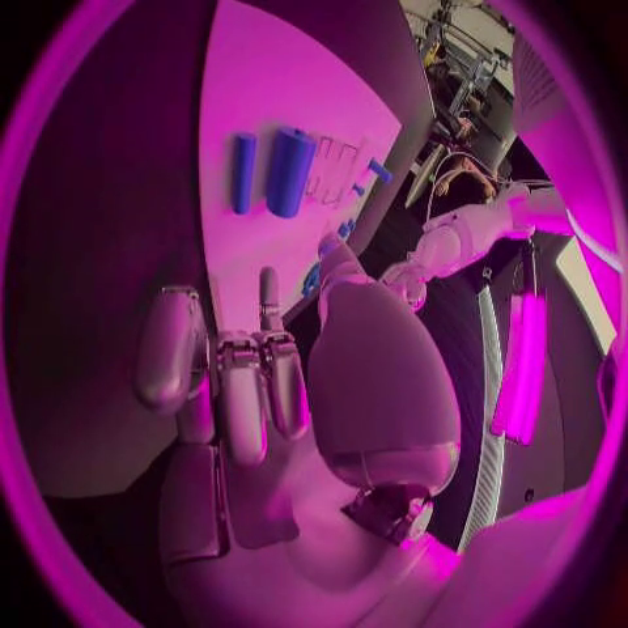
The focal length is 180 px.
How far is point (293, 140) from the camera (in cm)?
10.0
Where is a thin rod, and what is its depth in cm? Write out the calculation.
Location: (244, 172)
Edge pixels: (241, 214), (245, 134)
Size in the image = √((245 − 241)² + (214 − 134)²) = 80 px
Actual size ≈ 4.7 cm
Distance = focal length × actual size ÷ size in the image = 180 × 4.7 ÷ 80 = 10.6 cm
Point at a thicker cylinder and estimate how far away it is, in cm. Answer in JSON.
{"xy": [289, 172], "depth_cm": 11.7}
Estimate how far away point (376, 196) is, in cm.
43.6
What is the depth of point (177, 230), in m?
0.103
